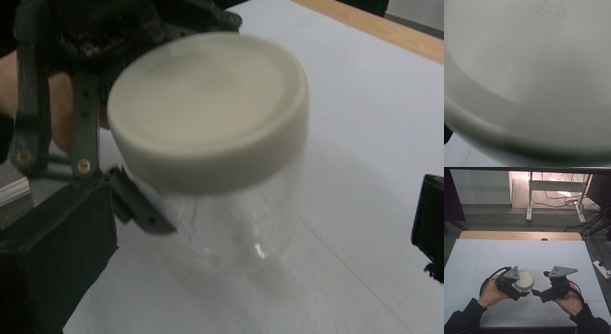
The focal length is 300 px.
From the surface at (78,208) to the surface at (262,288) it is 19 centimeters.
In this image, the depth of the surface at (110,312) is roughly 23 centimeters.
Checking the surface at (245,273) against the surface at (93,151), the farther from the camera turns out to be the surface at (245,273).
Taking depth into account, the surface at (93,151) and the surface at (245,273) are 16 centimeters apart.
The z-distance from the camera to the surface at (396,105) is 34 centimeters.
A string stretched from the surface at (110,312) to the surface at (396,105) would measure 36 centimeters.
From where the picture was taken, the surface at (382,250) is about 23 centimeters away.
